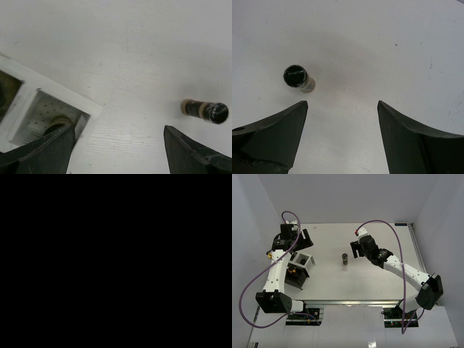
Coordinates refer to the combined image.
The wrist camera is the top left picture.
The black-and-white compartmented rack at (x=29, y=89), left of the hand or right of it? Left.
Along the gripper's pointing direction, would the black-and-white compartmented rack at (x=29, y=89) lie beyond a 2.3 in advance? yep
